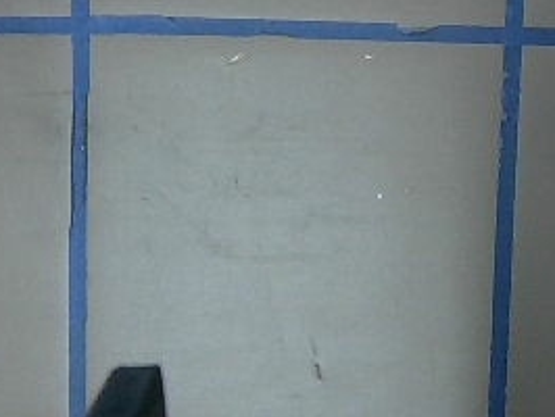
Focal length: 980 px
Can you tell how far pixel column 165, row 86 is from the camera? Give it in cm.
55 cm

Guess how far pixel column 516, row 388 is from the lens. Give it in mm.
547 mm

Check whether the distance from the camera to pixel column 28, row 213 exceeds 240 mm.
yes

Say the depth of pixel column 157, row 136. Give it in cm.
55 cm

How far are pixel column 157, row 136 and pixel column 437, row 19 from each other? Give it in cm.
17 cm

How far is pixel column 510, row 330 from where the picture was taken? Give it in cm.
54 cm

